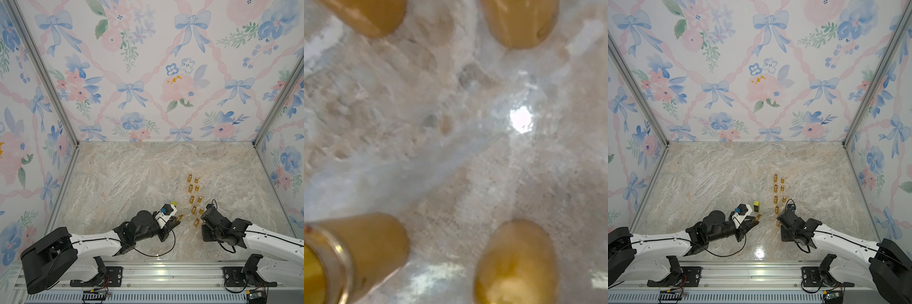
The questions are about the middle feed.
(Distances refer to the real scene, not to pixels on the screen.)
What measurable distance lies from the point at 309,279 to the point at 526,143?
60 millimetres

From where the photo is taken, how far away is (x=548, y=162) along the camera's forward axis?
99mm

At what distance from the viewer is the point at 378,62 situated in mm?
112

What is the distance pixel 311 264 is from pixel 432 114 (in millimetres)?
52

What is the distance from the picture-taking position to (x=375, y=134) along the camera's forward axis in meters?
0.111

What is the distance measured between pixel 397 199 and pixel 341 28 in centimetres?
4.7

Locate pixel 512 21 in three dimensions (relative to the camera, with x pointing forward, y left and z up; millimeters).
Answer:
(90, -13, 27)

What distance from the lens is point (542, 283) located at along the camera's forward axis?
2.58 inches

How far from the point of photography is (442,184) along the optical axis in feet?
0.347

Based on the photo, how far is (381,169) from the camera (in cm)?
11.0

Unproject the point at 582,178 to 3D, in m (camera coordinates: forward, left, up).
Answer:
(0.097, -0.034, -0.007)

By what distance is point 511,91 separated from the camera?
0.103m

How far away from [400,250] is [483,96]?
0.146 feet

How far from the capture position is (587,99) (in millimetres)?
98

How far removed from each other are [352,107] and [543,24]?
56 millimetres

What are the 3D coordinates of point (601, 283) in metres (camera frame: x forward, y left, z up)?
(0.093, -0.039, -0.033)

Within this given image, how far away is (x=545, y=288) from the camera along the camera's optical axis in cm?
6.6
